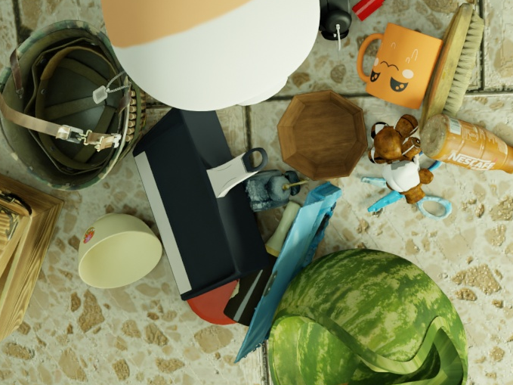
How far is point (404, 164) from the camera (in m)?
0.911
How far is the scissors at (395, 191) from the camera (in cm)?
98.2
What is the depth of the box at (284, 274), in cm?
93.8
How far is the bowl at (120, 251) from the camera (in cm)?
101.0
